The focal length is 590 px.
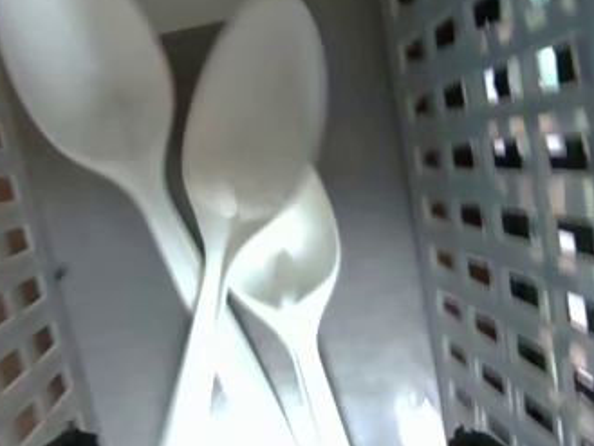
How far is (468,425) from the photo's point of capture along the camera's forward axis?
16.4 cm

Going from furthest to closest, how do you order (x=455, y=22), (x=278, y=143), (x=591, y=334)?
1. (x=278, y=143)
2. (x=455, y=22)
3. (x=591, y=334)

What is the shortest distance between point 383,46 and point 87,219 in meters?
0.095

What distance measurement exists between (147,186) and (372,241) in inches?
2.58

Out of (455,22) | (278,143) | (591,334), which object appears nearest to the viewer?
(591,334)

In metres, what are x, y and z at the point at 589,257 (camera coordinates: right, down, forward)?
(0.048, 0.006, 0.098)

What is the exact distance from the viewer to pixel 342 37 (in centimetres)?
16.3

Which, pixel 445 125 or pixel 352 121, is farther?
pixel 352 121

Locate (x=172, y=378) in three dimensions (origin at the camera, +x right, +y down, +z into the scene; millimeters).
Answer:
(-37, 46, 169)

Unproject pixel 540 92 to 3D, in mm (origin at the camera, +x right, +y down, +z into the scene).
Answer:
(42, -23, 105)

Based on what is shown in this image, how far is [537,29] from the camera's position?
10.3 cm

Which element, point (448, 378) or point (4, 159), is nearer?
point (4, 159)

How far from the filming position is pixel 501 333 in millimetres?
135

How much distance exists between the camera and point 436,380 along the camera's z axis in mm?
178

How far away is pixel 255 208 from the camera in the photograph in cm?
15.6

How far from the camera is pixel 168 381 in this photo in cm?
16.9

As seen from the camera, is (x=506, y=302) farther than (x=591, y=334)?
Yes

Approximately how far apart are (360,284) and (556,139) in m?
0.081

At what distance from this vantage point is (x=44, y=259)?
0.153m

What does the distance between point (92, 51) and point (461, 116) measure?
94 mm

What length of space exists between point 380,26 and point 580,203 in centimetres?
8.6

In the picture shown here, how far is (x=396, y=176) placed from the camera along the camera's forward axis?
0.170 m
